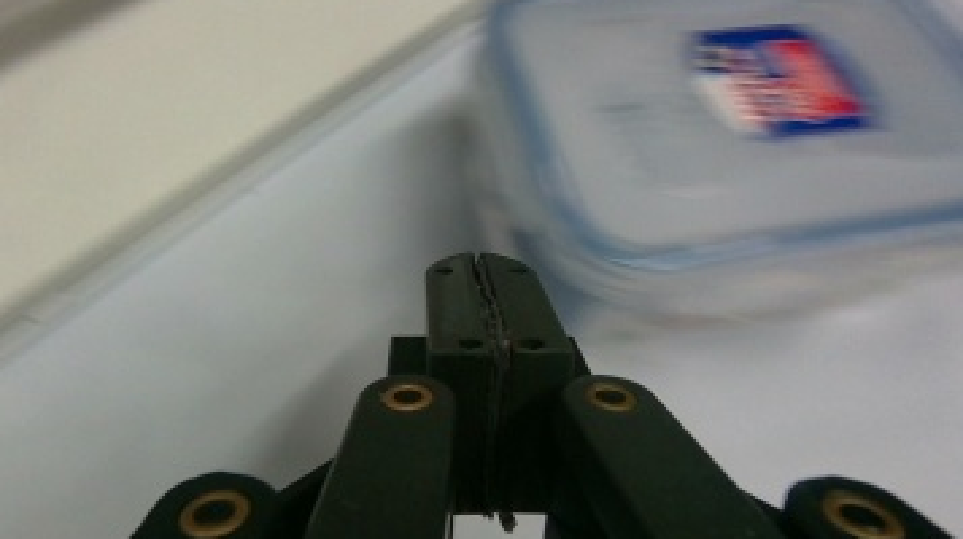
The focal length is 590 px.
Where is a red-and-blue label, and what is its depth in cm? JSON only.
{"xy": [775, 90], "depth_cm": 13.3}
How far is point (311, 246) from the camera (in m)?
0.170
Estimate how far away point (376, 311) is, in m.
0.160
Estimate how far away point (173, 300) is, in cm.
16.0
